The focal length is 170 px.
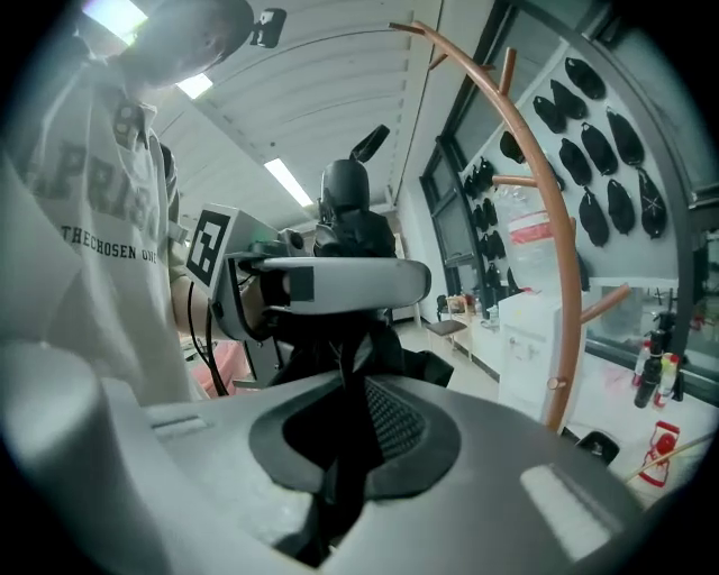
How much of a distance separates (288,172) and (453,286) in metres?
2.833

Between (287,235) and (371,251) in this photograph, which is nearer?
(371,251)

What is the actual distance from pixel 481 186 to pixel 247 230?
6.387 ft

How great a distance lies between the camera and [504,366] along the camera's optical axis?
620mm

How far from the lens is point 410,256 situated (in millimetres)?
3368

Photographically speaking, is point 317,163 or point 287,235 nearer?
point 287,235

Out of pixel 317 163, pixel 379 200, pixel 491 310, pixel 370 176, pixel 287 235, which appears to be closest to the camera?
pixel 287 235

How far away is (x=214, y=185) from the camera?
179.7 centimetres

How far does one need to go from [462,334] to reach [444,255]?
1282 millimetres

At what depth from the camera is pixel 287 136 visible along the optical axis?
1.504m

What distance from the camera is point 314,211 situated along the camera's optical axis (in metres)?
3.518

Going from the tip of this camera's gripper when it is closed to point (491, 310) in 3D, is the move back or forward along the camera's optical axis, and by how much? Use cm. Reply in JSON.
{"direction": "forward", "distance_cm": 115.5}

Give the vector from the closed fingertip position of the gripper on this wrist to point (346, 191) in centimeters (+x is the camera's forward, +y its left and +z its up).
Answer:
(1.6, 0.2, 12.7)

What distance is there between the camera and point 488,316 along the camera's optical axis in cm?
154.6

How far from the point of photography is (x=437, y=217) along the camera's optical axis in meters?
2.402

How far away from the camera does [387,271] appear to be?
3.29 inches

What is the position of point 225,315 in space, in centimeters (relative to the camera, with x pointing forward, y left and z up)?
(9.9, 9.1, -2.0)

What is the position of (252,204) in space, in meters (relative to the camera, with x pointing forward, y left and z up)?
(2.627, 1.929, 1.471)

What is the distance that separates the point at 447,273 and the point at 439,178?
1.480 meters

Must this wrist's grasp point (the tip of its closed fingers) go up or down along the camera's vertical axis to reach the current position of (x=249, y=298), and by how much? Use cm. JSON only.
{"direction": "up", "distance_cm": 4.4}

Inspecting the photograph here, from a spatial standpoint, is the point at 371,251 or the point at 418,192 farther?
the point at 418,192

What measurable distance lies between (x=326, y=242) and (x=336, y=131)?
2.366m

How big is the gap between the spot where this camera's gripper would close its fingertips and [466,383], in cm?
173.6

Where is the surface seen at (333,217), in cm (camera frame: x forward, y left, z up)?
(12.5, 1.9, 5.3)

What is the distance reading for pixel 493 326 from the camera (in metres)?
1.303

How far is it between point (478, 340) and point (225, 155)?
3451 mm

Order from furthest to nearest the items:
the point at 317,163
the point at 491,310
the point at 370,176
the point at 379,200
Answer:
the point at 379,200, the point at 370,176, the point at 317,163, the point at 491,310
